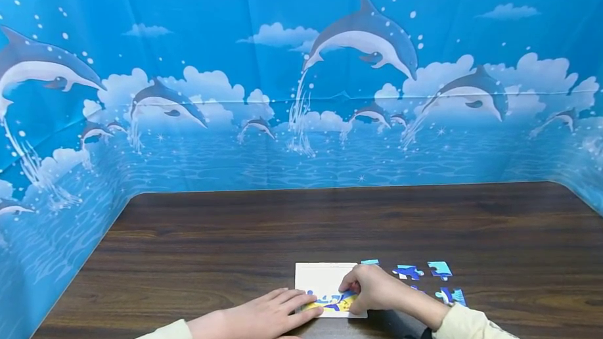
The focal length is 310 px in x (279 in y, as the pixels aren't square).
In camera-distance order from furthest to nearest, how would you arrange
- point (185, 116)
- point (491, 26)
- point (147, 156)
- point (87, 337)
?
1. point (147, 156)
2. point (185, 116)
3. point (491, 26)
4. point (87, 337)

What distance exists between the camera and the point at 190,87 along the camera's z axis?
601 millimetres

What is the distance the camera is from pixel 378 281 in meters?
0.414

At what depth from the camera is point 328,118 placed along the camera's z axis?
641 mm

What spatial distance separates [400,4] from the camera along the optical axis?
0.516 metres

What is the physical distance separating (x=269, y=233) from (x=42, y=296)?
0.414 metres

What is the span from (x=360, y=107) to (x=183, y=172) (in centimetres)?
43.2

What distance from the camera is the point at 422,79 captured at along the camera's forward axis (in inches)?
23.05

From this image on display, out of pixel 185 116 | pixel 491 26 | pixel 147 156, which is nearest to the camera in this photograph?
pixel 491 26

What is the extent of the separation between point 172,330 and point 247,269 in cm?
20.3

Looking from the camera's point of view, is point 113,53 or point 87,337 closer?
point 87,337

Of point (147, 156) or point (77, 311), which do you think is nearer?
point (77, 311)

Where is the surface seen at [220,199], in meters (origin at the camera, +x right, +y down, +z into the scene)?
(-0.200, 0.081, 0.746)

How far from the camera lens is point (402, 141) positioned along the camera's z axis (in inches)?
26.26

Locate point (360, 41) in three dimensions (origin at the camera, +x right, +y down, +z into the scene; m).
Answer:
(0.099, -0.241, 0.550)

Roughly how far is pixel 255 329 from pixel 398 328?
209 millimetres

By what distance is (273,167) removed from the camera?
71.2 cm

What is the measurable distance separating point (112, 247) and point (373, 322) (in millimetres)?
522

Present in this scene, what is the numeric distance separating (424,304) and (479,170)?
45.5 cm

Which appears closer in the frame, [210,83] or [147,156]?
[210,83]

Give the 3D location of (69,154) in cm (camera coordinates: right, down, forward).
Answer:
(-44.1, -3.3, 56.0)

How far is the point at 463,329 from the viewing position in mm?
339

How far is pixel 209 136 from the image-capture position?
2.185 feet
